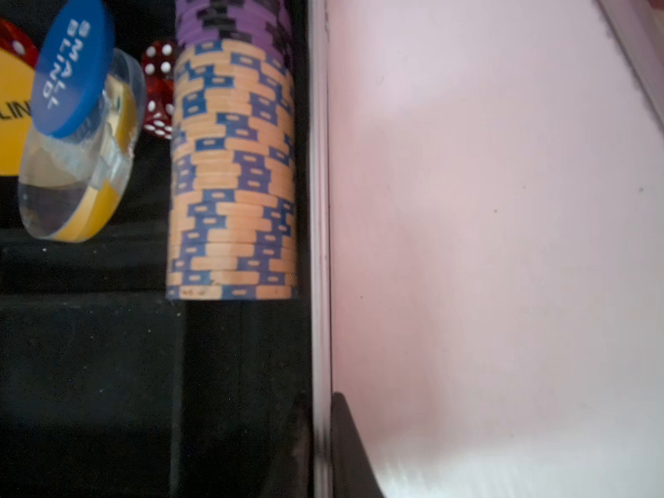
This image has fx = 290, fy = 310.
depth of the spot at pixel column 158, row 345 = 10.9 cm
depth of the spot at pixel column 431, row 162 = 11.7 cm
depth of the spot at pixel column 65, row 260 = 11.5 cm
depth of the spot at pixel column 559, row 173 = 11.2 cm
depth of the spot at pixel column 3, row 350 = 11.5 cm
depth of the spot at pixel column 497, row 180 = 11.4 cm
